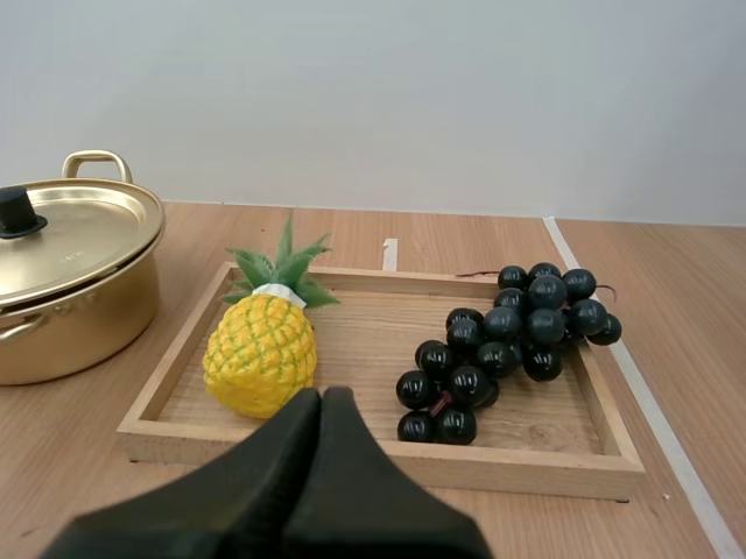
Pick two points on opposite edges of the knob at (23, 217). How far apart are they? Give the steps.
Real size ≈ 3.0 cm
Opposite edges: (23, 188), (23, 235)
Apparent size = 235 - 188 = 47 px
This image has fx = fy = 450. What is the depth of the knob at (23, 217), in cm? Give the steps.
Distance = focal length * real size / apparent size = 450 * 3.0 / 47 = 28.7 cm
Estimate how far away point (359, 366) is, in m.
0.29
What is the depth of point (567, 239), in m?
0.45
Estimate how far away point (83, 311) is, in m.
0.27
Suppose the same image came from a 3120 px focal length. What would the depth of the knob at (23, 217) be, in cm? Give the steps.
Distance = focal length * real size / apparent size = 3120 * 3.0 / 47 = 199.1 cm
